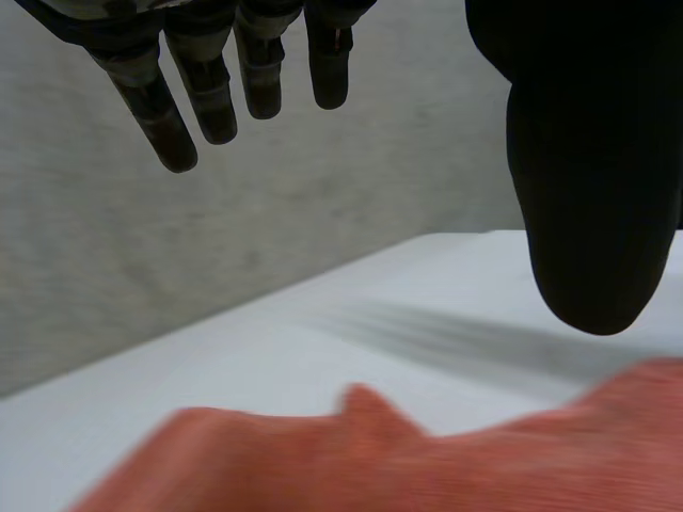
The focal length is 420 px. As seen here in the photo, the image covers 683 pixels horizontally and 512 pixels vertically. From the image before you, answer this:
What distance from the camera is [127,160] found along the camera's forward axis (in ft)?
1.998

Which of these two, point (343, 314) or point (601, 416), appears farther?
point (343, 314)

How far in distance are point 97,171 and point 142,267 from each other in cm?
14.9

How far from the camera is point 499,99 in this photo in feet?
3.731

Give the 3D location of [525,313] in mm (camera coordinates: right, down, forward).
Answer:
(194, 57, 444)

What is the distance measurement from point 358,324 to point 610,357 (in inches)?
10.51

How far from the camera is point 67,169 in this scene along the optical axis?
56.7 centimetres

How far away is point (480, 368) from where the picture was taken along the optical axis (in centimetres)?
35.8

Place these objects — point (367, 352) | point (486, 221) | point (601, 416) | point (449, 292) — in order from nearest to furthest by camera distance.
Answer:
point (601, 416), point (367, 352), point (449, 292), point (486, 221)

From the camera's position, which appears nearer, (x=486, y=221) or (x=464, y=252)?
(x=464, y=252)

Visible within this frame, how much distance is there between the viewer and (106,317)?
0.603 metres

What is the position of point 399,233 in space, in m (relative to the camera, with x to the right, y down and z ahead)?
(0.128, -0.060, 0.943)

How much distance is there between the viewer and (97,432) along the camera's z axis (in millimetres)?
391

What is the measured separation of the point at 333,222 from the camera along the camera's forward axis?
83.3 centimetres

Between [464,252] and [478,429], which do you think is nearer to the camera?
[478,429]

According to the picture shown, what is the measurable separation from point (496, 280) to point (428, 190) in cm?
47.1

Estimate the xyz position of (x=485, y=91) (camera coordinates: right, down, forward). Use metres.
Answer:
(0.375, -0.444, 1.097)

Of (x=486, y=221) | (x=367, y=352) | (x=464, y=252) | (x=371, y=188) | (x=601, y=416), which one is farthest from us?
(x=486, y=221)

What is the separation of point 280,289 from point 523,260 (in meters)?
0.415

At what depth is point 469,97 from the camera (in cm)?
106.0

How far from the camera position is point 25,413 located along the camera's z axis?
473 millimetres

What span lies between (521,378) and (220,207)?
1.749 ft

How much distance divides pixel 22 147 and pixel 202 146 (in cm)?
23.4
